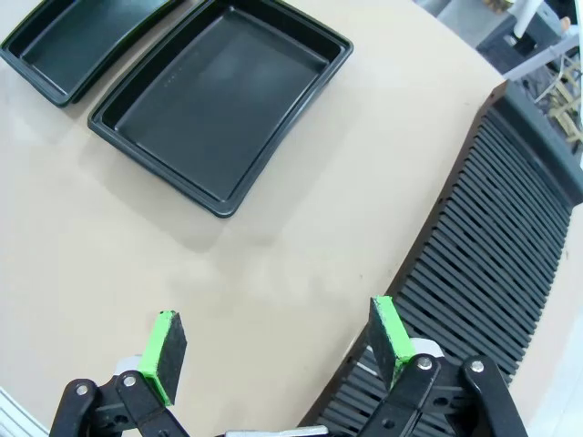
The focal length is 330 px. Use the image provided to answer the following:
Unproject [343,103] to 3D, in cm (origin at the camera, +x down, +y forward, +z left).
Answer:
(-10.9, 28.0, -4.5)

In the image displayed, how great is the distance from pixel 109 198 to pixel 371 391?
0.26 meters

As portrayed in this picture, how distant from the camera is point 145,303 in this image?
228 millimetres

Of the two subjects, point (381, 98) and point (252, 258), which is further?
point (381, 98)

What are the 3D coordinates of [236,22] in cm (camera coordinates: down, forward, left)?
(-19.2, 26.9, 5.4)

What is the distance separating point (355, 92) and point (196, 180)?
0.536 feet

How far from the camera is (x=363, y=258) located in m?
0.27

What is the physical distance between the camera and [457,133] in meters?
0.30

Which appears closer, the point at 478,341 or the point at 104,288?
the point at 104,288

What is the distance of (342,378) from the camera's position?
235 millimetres

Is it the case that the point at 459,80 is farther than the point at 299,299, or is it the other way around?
the point at 459,80

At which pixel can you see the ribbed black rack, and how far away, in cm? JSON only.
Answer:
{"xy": [492, 237], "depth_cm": 27.2}

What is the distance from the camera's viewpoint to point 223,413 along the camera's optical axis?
22.8 centimetres

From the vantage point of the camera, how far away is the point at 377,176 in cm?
27.7

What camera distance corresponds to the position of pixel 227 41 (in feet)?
0.87

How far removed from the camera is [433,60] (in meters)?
0.31

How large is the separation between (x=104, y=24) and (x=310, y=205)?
270 mm

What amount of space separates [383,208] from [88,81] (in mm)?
268
